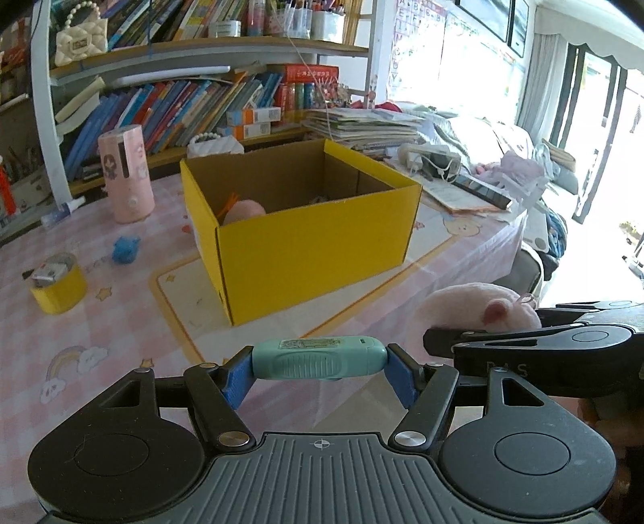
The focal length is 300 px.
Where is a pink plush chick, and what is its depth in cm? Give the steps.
Position in the image: (244, 210)
Edge pixels: (225, 214), (261, 205)
Size in pixels = √((261 − 225)² + (214 − 205)²) = 37 px
Actual size ≈ 5.0 cm
Distance = focal length × actual size ÷ size in pixels = 300 × 5.0 ÷ 37 = 40.5 cm
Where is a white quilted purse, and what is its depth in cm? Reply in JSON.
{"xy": [215, 144], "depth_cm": 62.6}
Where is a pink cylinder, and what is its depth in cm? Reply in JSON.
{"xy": [121, 148], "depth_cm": 36.2}
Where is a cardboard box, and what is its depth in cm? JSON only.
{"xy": [267, 264], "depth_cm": 27.0}
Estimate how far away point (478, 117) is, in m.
1.948
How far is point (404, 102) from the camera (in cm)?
139.5
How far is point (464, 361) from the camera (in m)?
0.128
